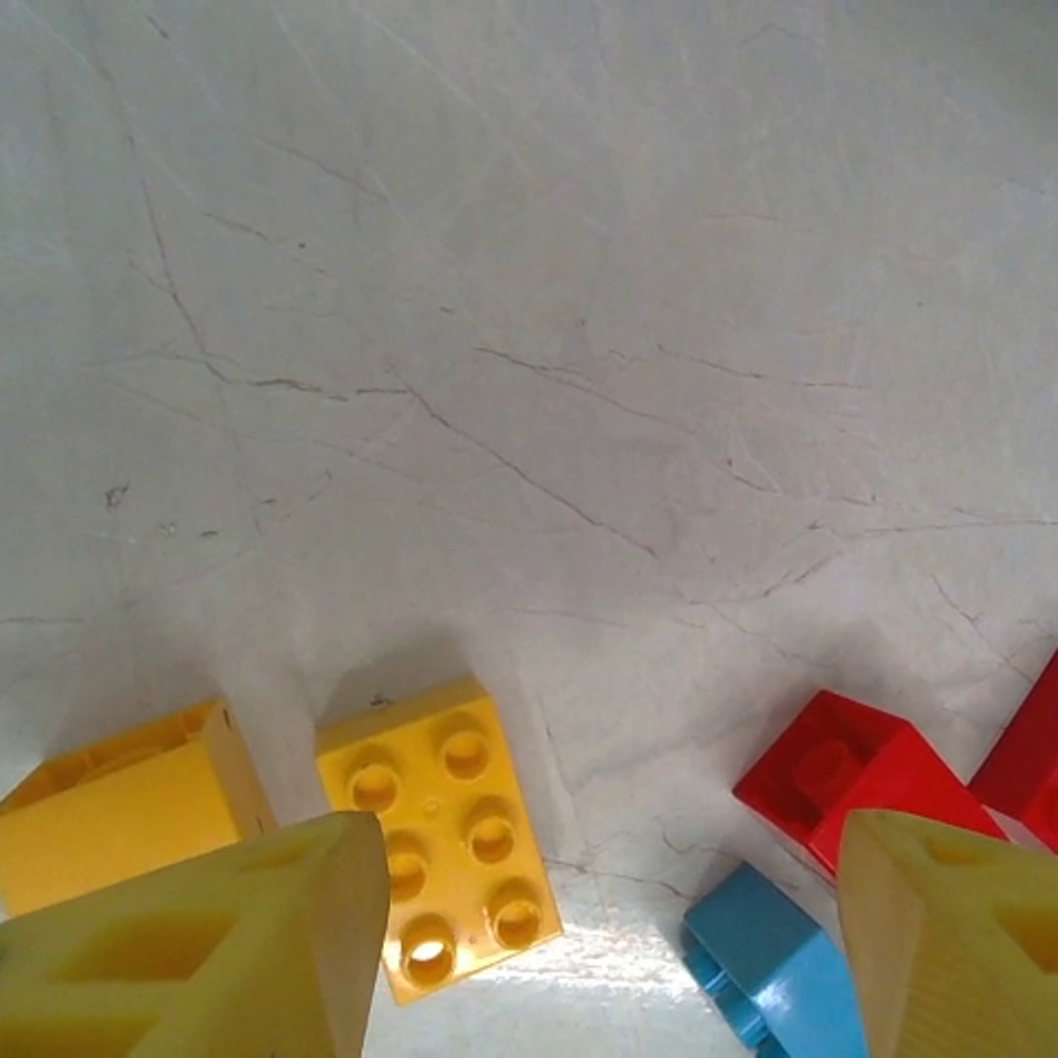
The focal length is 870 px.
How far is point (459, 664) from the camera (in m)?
0.171
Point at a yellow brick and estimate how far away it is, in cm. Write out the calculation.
Location: (424, 761)
Endpoints: (395, 703), (483, 967)
Size in the image = √((483 − 395)² + (967 − 703)²) = 278 px
Physical size ≈ 4.9 cm
Distance from the camera = focal length × physical size ÷ size in the image = 870 × 4.9 ÷ 278 = 15.3 cm
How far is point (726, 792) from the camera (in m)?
0.189
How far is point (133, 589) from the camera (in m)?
0.153
